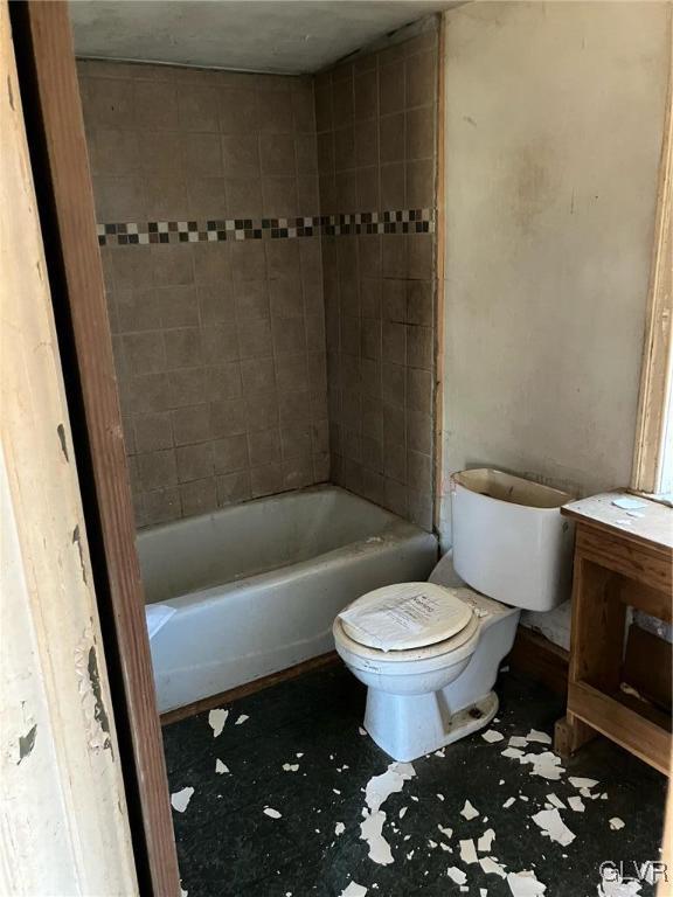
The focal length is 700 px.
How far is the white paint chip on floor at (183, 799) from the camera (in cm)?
198.5
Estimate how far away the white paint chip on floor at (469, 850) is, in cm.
177.1
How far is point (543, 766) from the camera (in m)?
2.043
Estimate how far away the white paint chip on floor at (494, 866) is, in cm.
172.8
